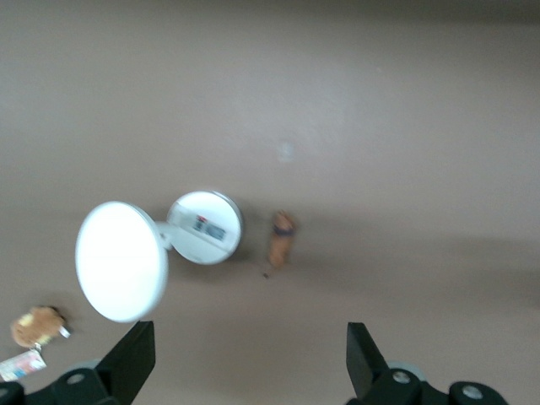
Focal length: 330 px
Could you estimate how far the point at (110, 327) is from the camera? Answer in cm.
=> 60.3 cm
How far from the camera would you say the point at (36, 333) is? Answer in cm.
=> 57.6 cm
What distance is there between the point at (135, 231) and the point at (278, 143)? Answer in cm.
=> 29.4 cm
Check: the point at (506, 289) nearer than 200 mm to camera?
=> no
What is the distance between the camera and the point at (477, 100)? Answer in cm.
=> 51.1 cm
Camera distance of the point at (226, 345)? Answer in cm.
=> 59.5 cm
